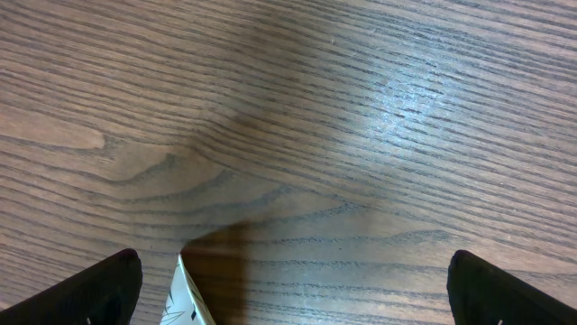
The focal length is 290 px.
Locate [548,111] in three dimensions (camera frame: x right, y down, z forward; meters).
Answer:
(0.119, -0.024, 0.133)

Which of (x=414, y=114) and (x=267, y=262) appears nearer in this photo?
(x=414, y=114)

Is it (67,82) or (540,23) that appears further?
(67,82)

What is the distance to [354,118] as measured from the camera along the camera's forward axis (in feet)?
0.46

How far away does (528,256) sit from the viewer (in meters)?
0.15

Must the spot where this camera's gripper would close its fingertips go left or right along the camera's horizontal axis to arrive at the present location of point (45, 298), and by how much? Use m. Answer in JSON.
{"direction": "left", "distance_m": 0.049}

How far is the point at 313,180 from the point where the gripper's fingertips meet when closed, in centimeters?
6.1

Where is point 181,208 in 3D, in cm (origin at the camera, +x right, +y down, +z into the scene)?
(-5.8, 2.5, 15.8)

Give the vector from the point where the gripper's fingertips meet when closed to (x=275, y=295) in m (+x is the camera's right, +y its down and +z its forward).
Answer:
(-0.007, 0.040, 0.068)

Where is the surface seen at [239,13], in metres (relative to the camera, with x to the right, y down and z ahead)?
(-0.024, -0.071, 0.137)

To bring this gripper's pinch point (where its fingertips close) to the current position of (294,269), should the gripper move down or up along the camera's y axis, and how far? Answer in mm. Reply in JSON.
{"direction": "down", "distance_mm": 24}

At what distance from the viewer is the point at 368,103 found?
0.14 m

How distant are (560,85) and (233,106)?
151 millimetres

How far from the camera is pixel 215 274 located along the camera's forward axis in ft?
0.54

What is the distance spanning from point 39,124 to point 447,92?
0.21 m

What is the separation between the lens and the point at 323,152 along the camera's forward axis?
0.478 feet

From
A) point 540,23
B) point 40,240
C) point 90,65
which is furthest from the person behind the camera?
point 40,240

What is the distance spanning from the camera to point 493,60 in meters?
0.13

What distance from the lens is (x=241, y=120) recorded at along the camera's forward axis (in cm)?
14.7

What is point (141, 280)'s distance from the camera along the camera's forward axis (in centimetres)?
8.8

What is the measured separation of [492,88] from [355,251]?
0.10 m

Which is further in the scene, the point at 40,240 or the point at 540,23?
the point at 40,240

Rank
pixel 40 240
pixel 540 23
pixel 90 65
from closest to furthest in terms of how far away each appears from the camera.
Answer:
pixel 540 23 < pixel 90 65 < pixel 40 240

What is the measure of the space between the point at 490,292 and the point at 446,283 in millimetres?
19

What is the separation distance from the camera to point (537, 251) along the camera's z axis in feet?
0.48

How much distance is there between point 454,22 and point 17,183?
0.796 ft

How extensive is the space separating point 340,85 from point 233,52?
0.05 meters
